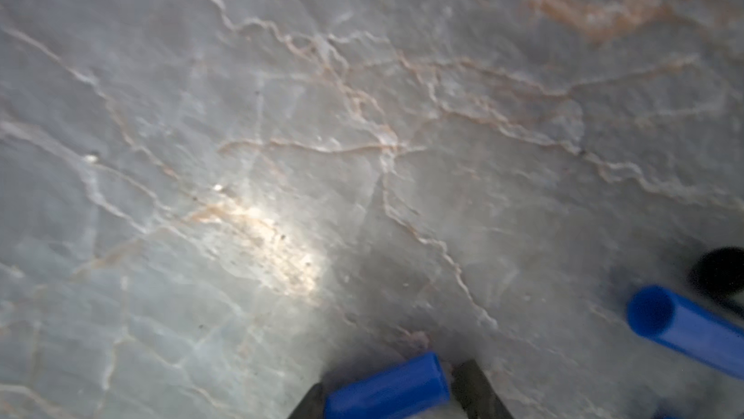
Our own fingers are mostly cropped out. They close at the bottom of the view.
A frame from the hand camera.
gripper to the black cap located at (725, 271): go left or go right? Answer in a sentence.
The black cap located at (725, 271) lies to the gripper's right.
